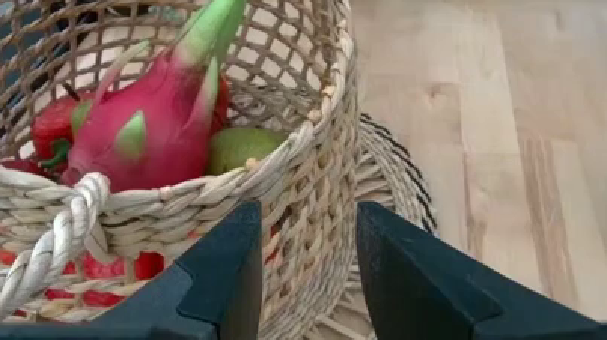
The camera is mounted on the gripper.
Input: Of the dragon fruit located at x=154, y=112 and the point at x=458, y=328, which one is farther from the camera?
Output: dragon fruit located at x=154, y=112
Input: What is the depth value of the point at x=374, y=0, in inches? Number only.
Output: 24.7
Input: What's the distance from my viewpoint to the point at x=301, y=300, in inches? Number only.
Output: 12.5
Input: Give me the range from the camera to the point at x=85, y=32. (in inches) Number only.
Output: 16.7
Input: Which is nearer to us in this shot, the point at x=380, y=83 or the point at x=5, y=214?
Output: point at x=5, y=214
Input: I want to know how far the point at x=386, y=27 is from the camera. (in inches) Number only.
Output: 23.1
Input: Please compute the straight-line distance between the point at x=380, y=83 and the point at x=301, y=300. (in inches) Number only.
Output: 11.0
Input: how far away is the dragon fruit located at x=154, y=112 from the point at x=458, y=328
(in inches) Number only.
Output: 10.5
